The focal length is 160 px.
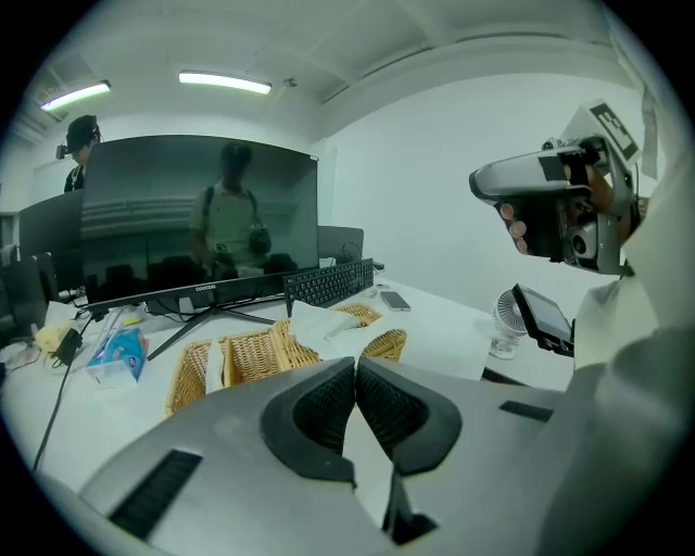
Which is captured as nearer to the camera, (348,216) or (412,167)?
(412,167)

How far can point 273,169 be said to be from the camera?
35.9 cm

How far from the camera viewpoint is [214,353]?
0.160 metres

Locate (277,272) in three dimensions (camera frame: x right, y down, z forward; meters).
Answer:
(-0.192, -0.013, 0.414)

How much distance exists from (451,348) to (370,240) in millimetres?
1560

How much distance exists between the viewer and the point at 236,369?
0.191 metres

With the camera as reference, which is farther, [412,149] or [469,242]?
[412,149]

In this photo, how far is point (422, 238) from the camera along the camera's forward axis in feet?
4.397

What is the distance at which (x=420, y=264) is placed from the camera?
54.58 inches

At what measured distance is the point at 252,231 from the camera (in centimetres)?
35.6

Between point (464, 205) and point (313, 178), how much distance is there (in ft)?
3.848

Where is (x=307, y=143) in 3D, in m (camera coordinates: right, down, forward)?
(-0.796, -2.518, 2.548)

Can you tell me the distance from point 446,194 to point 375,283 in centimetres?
101.6

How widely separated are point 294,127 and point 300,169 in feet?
10.432

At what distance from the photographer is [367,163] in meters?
1.696

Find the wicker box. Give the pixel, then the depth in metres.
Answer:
(249, 356), 0.220 metres

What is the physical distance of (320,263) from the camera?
1.775 feet

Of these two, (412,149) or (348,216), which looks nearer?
(412,149)
